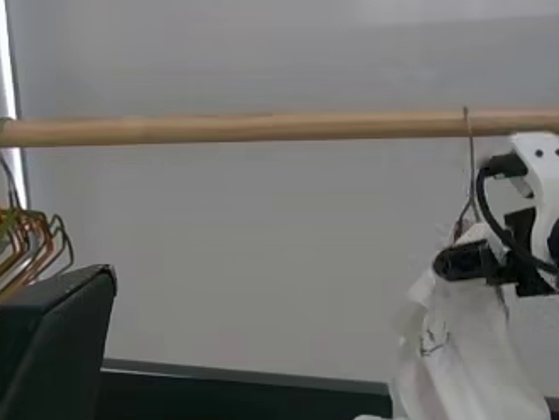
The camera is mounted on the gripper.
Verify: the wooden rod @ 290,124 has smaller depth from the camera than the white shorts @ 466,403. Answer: Nope
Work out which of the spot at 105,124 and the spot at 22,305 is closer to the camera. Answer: The spot at 22,305
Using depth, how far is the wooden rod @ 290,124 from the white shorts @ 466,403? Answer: 0.312 metres
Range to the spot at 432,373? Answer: 0.542 metres
